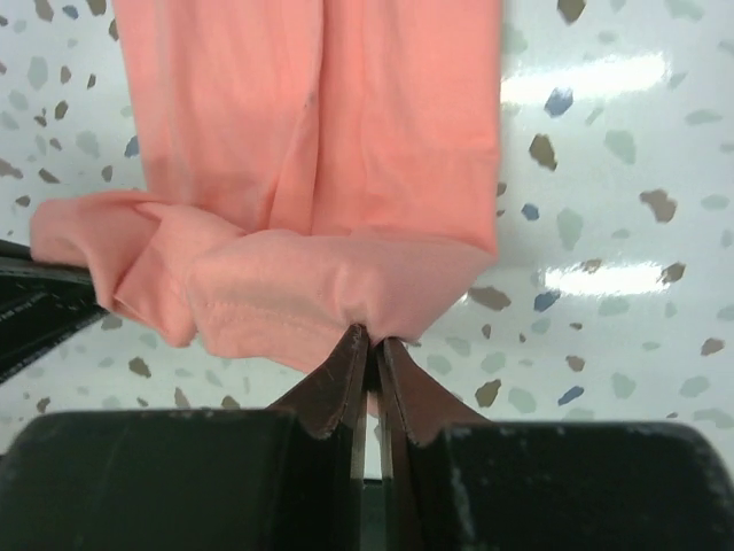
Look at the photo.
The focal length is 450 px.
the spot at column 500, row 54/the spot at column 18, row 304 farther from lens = the spot at column 500, row 54
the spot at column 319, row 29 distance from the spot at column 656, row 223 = 20 cm
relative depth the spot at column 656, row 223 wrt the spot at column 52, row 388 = -13 cm
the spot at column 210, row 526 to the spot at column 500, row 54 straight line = 25 cm
